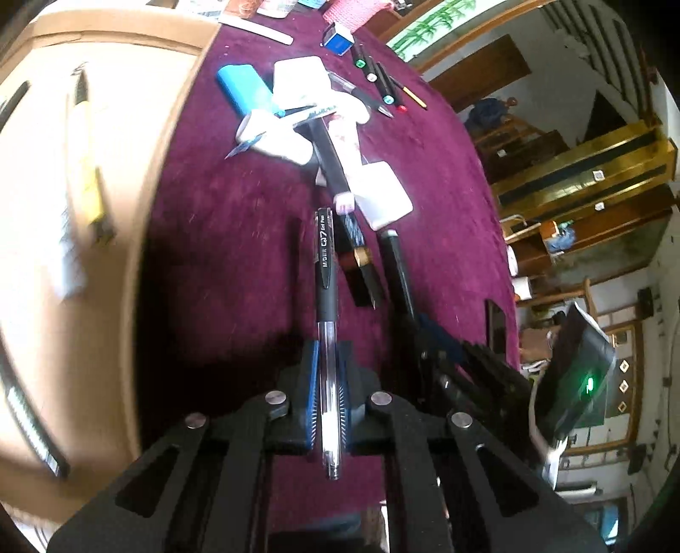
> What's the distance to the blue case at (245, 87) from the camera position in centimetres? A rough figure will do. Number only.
15
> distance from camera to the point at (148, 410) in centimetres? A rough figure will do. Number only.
9
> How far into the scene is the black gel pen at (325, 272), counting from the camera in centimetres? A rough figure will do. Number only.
13
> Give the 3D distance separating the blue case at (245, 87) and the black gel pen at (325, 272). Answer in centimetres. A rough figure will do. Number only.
16
